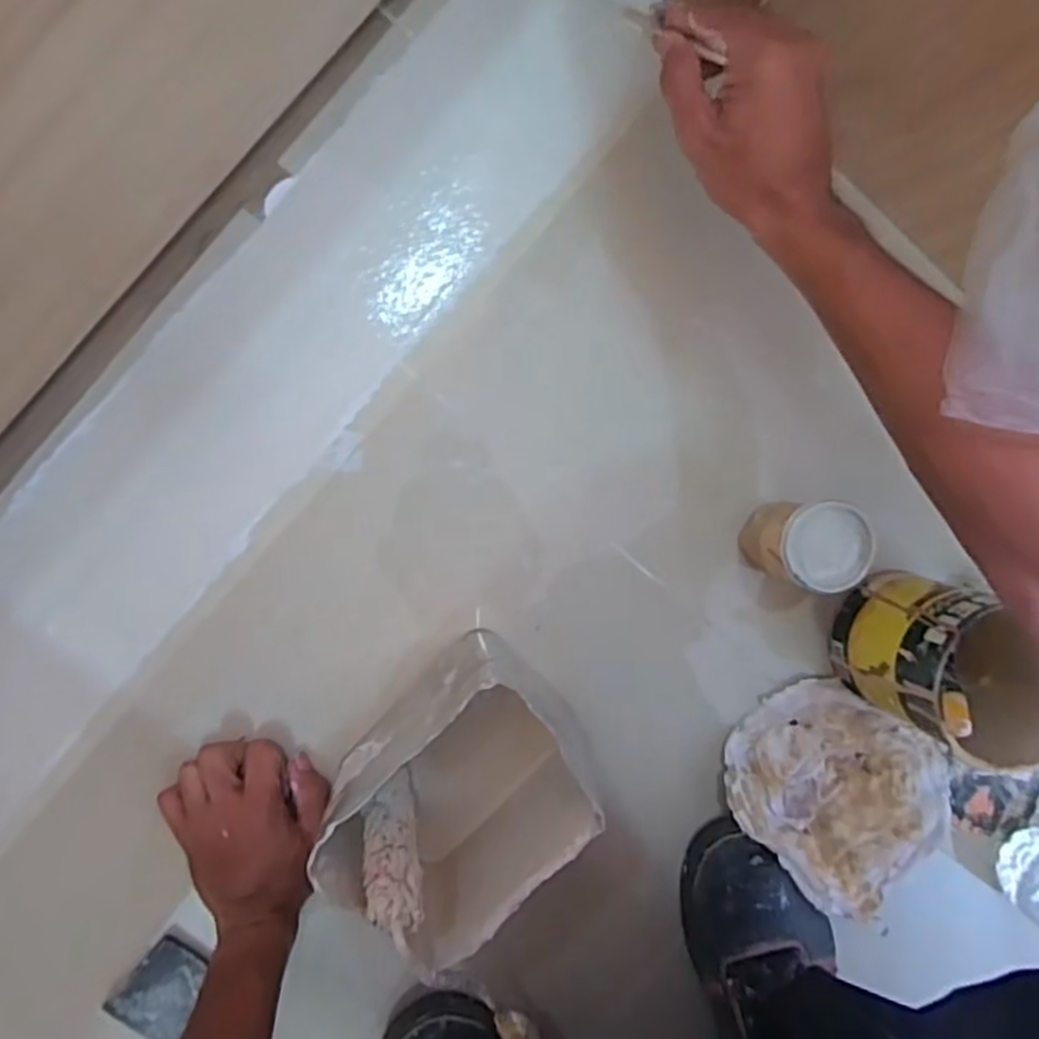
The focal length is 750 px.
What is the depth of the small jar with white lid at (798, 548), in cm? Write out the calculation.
Endpoints: (739, 547), (875, 548)
Real size ~ 9.2 cm
Apparent size = sqrt((875 - 739)**2 + (548 - 547)**2) = 136 px
Distance from the camera = focal length * real size / apparent size = 750 * 9.2 / 136 = 50.7 cm
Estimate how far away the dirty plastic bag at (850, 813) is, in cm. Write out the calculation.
Endpoints: (761, 699), (928, 856)
Real size ~ 17.3 cm
Apparent size = sqrt((928 - 761)**2 + (856 - 699)**2) = 229 px
Distance from the camera = focal length * real size / apparent size = 750 * 17.3 / 229 = 56.7 cm
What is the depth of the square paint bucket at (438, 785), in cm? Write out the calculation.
Endpoints: (550, 685), (332, 903)
Real size ~ 20.3 cm
Apparent size = sqrt((550 - 332)**2 + (903 - 685)**2) = 308 px
Distance from the camera = focal length * real size / apparent size = 750 * 20.3 / 308 = 49.4 cm
